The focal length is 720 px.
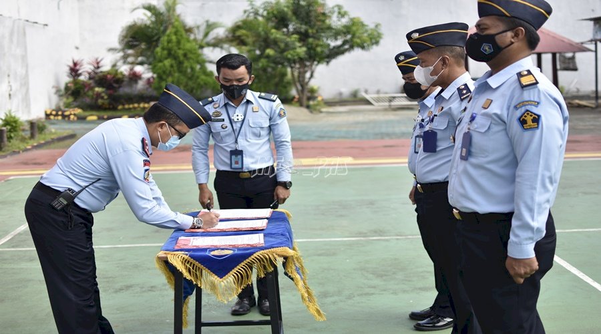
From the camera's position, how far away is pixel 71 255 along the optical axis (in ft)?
11.9

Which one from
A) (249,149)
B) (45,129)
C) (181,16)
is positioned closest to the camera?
(249,149)

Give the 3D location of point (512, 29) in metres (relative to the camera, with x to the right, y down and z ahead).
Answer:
(0.83, -0.54, 2.85)

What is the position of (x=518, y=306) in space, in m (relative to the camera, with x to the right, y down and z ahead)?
(0.88, 0.56, 2.92)

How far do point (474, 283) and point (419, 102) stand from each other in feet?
5.61

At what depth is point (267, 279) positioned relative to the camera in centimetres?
363

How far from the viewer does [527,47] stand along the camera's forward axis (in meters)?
2.91

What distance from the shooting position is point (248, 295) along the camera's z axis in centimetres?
493

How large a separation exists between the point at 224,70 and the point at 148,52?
20.0m

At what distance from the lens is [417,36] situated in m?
3.98

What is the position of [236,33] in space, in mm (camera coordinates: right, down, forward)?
(-2131, -4451, 24219)

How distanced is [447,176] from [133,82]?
2170 centimetres

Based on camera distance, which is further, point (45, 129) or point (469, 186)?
point (45, 129)

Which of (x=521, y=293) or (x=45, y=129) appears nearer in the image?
(x=521, y=293)

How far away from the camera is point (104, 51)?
85.3 ft

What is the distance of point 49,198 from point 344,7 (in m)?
24.0

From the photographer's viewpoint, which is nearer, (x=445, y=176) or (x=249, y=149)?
(x=445, y=176)

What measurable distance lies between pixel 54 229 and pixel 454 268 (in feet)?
7.14

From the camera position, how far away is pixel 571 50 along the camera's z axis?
68.3 feet

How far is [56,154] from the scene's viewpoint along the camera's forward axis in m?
14.1

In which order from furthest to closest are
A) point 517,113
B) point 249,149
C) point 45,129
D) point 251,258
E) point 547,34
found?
point 547,34, point 45,129, point 249,149, point 251,258, point 517,113

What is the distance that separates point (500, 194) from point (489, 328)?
1.86 feet

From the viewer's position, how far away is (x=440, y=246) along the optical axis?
422cm
